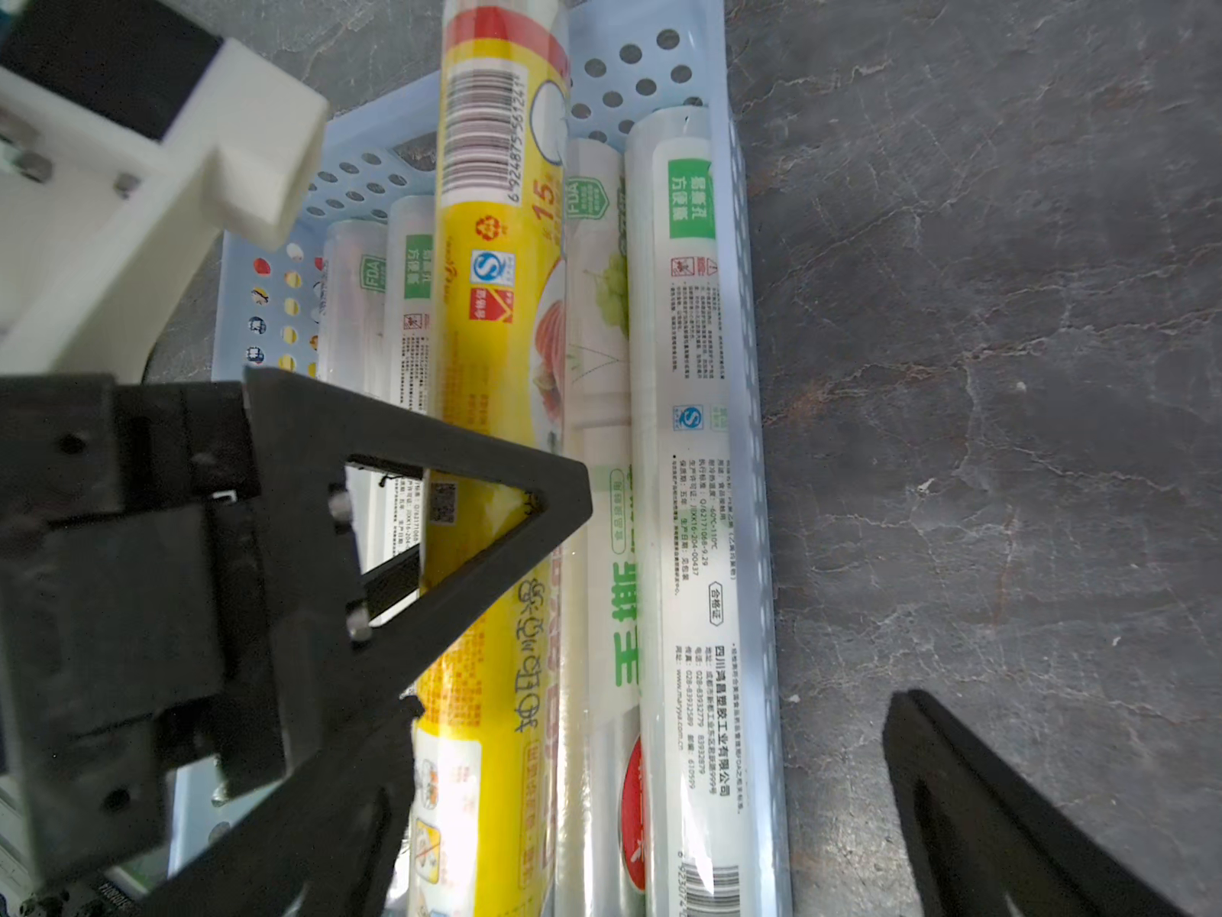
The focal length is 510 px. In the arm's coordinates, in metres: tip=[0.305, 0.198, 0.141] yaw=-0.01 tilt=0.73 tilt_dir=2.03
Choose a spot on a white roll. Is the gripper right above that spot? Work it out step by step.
White roll: at (699, 810)
Going straight down, the gripper lands at: (746, 650)
Offset right in the image ~ -0.017 m
Offset up in the image ~ -0.048 m
Image right, in the arm's axes = (cos(yaw), sin(yaw)) = (cos(-0.01), sin(-0.01)) = (1.000, -0.010)
Image up, in the arm's axes = (-sin(yaw), cos(yaw)) = (0.010, 1.000)
Move = offset right * image right + offset up * image up = -0.017 * (1.000, -0.010) + (-0.048) * (0.010, 1.000) = (-0.017, -0.048) m
Goal = tip + move = (0.305, 0.198) + (-0.017, -0.048) = (0.288, 0.150) m
Length of the move = sqrt((-0.017)**2 + (-0.048)**2) = 0.051 m
Lined up (within 0.02 m)? 0.051 >= 0.02, so no
